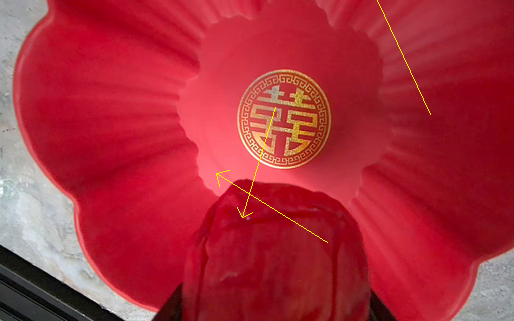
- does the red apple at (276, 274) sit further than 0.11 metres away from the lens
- No
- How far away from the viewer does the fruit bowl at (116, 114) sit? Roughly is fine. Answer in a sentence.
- The depth is 0.15 metres.
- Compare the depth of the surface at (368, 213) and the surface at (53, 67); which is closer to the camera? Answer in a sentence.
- The nearer one is the surface at (53, 67).
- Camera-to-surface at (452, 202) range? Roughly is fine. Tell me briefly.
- Close to 0.14 metres.
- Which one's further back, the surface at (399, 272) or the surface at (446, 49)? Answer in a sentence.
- The surface at (399, 272) is the farther one.
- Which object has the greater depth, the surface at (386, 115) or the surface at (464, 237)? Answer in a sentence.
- The surface at (386, 115) is farther.
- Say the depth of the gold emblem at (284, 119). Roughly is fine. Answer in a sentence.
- It's about 0.17 metres away.
